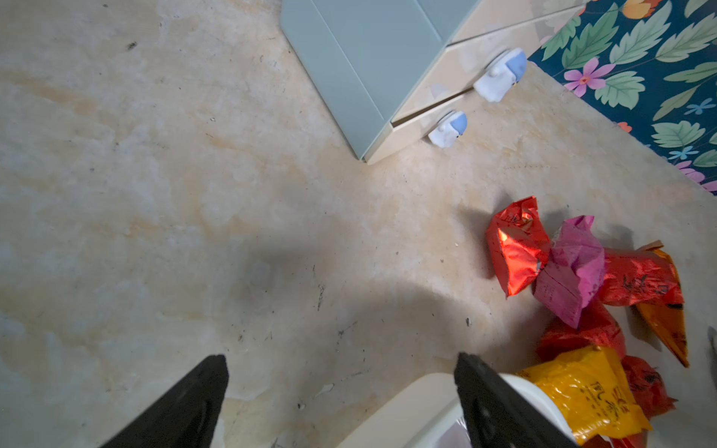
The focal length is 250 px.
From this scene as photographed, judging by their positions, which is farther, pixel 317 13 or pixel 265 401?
pixel 317 13

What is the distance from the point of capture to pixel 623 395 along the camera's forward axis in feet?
0.56

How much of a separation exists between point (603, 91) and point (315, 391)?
0.55m

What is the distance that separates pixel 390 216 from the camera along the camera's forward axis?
210mm

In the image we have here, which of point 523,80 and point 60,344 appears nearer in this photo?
point 60,344

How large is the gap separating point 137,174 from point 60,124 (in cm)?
5.0

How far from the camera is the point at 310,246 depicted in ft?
0.59

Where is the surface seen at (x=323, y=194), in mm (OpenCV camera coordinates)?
(-28, -21, 193)

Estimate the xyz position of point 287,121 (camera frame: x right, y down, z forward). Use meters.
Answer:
(-0.056, -0.076, 0.199)

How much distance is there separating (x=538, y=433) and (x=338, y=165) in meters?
0.18

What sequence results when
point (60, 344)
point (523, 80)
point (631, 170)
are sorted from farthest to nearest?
point (631, 170) > point (523, 80) > point (60, 344)

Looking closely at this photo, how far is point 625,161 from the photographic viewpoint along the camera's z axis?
0.39 metres

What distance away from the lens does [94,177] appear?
14.4cm

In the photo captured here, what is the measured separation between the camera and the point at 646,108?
397 millimetres

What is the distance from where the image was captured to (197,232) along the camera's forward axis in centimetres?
15.6

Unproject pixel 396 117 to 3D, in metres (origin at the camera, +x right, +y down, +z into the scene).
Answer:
(0.023, -0.062, 0.157)

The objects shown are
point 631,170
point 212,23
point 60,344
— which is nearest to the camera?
point 60,344

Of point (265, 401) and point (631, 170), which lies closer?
point (265, 401)

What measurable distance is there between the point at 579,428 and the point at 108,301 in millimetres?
288

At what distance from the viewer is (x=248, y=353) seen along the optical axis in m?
0.15

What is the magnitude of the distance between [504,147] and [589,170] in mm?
153

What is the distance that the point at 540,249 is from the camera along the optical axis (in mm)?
211

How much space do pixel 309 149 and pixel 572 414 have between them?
0.811ft
